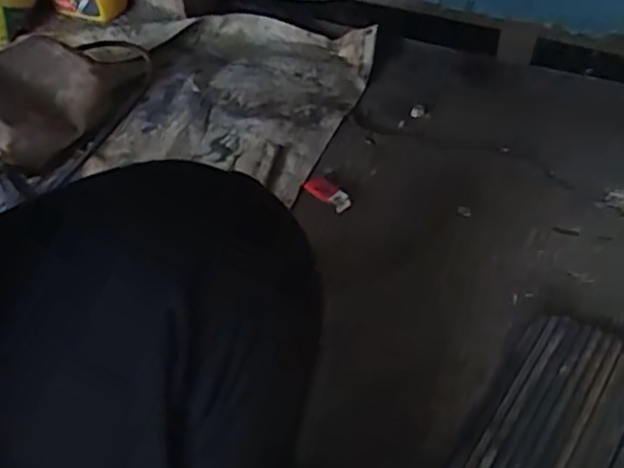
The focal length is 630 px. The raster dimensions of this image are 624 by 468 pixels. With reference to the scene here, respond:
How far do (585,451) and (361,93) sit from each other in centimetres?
77.5

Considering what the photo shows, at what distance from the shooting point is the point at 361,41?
1.26 metres

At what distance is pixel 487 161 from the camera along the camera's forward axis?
0.95 metres

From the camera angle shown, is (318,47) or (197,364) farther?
(318,47)

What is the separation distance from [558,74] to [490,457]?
2.271ft

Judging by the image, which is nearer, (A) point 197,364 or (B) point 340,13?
(A) point 197,364

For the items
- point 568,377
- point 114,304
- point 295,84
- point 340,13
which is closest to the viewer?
point 114,304

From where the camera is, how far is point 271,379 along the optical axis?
11.39 inches

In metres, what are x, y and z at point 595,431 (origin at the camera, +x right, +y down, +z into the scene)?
(0.288, 0.201, 0.638)

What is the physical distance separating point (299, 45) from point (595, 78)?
2.008ft

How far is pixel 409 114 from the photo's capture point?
1116 millimetres

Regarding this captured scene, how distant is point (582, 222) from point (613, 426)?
1.121ft

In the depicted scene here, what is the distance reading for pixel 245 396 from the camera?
298 mm

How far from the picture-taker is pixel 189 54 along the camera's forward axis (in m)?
1.36

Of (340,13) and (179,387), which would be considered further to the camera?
(340,13)

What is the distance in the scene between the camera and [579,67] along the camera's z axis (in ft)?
3.58

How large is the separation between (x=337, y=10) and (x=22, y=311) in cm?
125.6

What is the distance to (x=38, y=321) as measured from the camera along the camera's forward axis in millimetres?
303

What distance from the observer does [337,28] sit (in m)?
1.32

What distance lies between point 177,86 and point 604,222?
83.2 centimetres

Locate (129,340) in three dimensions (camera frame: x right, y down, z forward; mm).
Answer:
(-86, 50, 296)

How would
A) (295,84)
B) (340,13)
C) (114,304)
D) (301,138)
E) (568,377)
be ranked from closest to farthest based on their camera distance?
(114,304) < (568,377) < (301,138) < (295,84) < (340,13)

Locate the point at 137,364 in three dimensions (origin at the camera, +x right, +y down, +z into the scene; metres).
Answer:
(-0.084, 0.063, 0.302)
